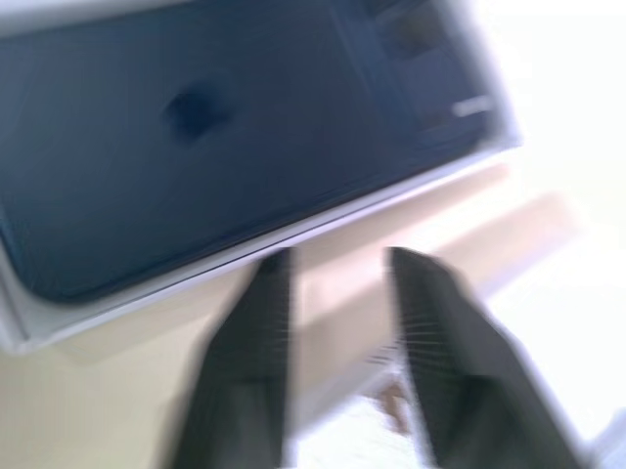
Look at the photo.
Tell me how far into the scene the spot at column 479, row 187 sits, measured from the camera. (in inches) Approximately 6.8 inches.
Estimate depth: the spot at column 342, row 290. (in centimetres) Approximately 14.0 centimetres.
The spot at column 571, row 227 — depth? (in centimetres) Approximately 18.4 centimetres.
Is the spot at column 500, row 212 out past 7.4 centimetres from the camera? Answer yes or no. Yes.
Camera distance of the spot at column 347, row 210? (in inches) Approximately 5.5 inches.
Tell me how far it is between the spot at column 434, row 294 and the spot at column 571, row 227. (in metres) Approximately 0.151 metres.
